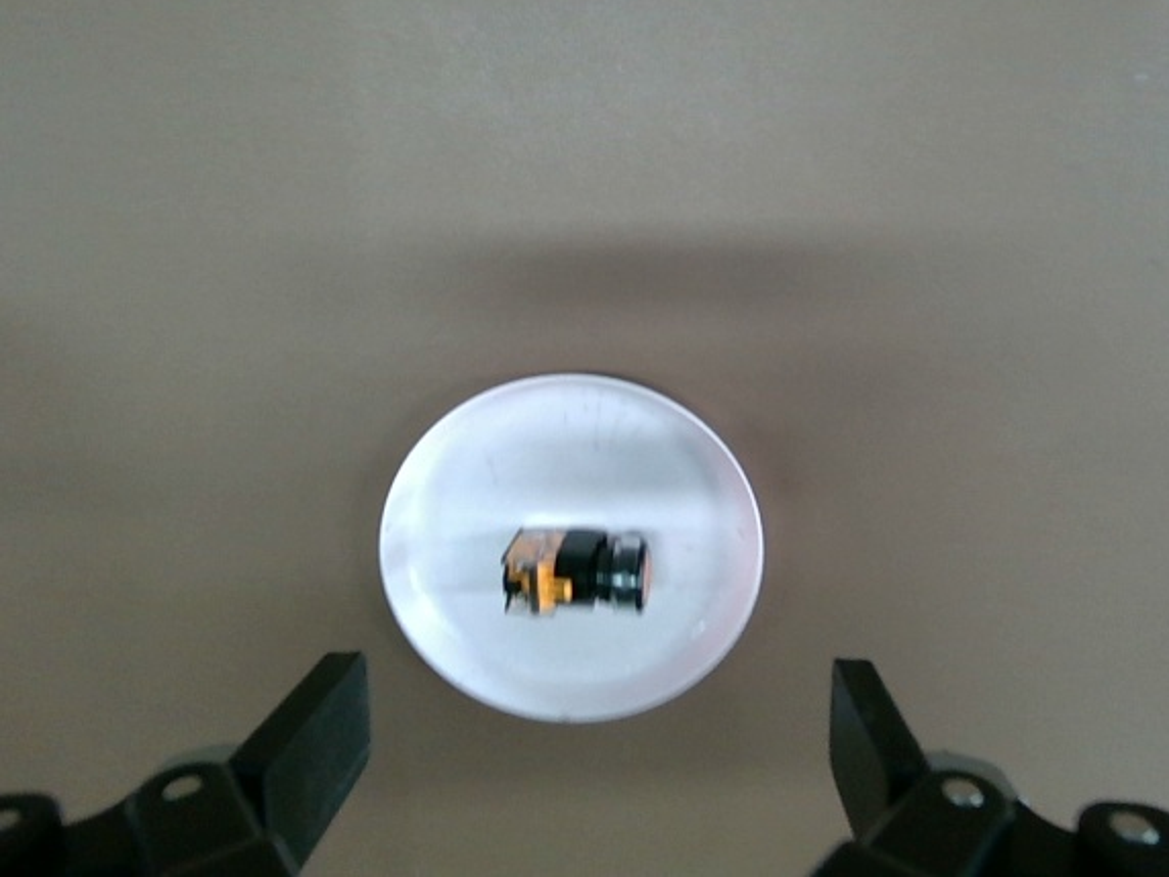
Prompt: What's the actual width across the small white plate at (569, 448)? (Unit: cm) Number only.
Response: 18.5

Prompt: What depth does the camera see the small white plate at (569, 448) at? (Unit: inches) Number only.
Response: 15.2

